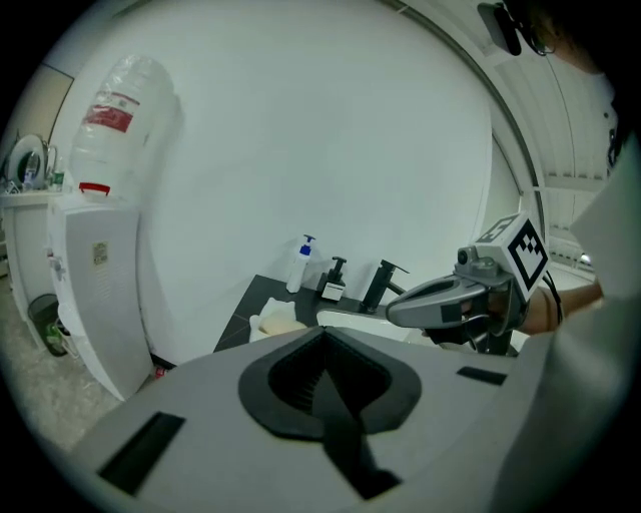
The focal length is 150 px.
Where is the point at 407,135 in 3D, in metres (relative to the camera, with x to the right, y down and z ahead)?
(0.331, -0.460, 0.446)

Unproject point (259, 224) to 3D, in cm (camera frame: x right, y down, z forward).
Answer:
(-18.5, -9.0, 43.3)

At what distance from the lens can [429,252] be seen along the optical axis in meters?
0.579

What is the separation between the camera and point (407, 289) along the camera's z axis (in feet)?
1.951

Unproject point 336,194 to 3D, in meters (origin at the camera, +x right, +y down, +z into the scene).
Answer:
(0.046, -0.189, 0.455)

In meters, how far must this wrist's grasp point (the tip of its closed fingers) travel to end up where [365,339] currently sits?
0.033

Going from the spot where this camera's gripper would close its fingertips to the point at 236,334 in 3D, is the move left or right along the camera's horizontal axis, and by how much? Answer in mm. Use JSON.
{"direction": "left", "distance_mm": 145}

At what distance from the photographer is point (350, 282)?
53.2 cm

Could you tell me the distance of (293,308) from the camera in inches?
10.26

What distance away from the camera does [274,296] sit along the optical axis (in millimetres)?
375

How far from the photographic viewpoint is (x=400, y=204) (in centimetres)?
50.3

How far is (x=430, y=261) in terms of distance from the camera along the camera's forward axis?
0.590 m

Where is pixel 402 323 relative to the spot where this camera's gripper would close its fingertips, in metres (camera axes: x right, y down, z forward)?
(0.072, 0.014, 0.022)

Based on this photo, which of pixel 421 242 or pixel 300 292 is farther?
pixel 421 242

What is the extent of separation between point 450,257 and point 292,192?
77.3 cm

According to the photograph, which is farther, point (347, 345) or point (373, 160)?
point (373, 160)

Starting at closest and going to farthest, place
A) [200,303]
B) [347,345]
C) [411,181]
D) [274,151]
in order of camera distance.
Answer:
[347,345]
[274,151]
[200,303]
[411,181]

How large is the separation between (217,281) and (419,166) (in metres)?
0.845

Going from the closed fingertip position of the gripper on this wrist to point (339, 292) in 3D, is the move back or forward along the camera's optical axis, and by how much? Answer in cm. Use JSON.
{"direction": "forward", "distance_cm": 34.9}

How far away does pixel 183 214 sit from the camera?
374 mm

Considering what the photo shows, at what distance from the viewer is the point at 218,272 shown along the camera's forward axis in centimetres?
43.5

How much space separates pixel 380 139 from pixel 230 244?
613 millimetres

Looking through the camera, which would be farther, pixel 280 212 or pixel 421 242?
pixel 421 242

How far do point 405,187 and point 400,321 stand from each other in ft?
1.742

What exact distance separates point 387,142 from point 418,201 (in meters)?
0.251

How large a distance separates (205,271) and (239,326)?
31.5 centimetres

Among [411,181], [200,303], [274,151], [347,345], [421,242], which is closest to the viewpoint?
[347,345]
